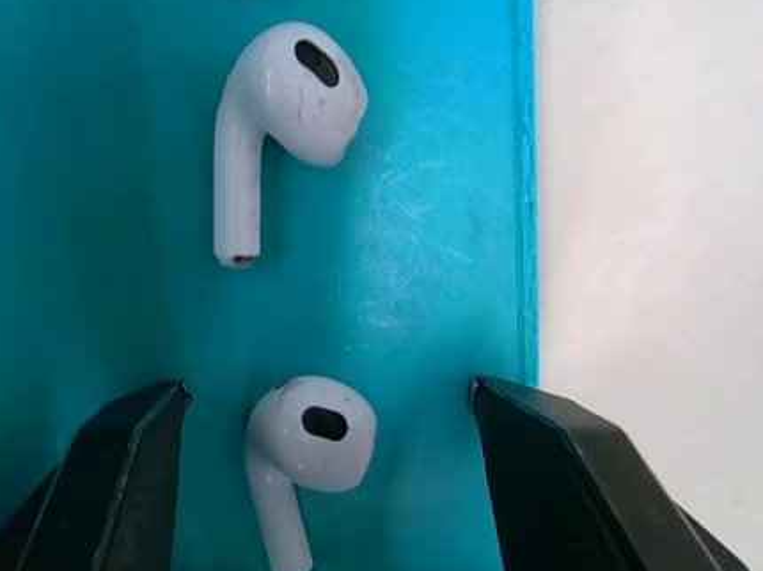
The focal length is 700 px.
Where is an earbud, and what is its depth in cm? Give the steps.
Location: (309, 445)
Edge pixels: (260, 528), (341, 384)
Span in pixels = sqrt((341 - 260)^2 + (528 - 384)^2) = 165 px
Real span: about 2.5 cm
Depth = focal length * real span / span in pixels = 700 * 2.5 / 165 = 10.6 cm
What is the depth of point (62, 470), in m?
0.070
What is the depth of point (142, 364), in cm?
10.2
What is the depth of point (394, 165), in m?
0.100
